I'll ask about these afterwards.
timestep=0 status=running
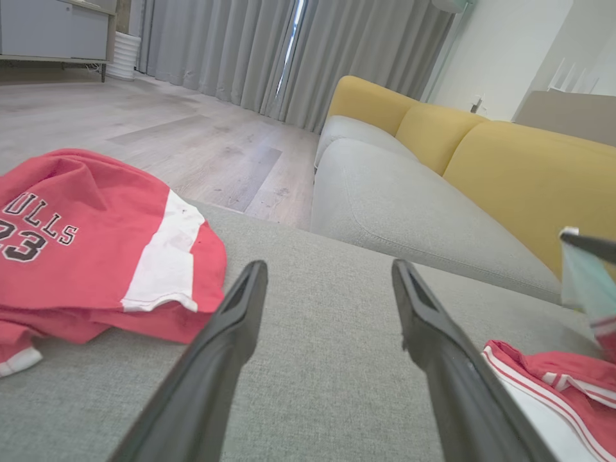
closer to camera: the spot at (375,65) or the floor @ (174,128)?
the floor @ (174,128)
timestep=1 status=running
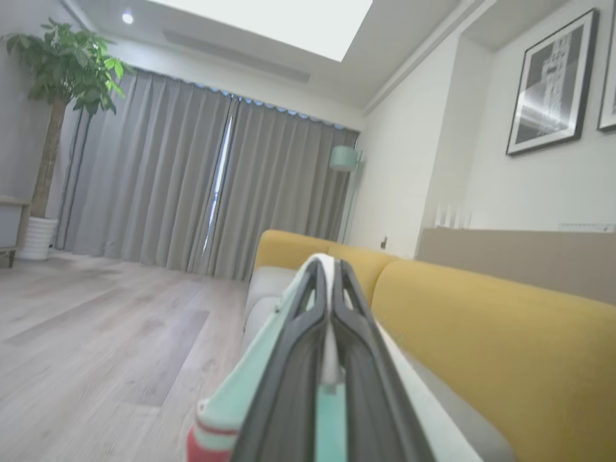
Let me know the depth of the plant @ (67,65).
2492 millimeters
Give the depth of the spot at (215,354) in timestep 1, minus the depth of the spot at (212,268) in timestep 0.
1306 millimeters
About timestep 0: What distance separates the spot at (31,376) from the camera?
159 millimeters
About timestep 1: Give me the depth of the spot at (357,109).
3836 millimeters
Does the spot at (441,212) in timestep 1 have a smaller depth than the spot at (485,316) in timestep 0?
no
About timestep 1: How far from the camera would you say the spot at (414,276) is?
1348 millimeters
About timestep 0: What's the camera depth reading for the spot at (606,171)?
732 millimeters
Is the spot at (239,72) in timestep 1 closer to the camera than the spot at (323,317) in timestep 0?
no
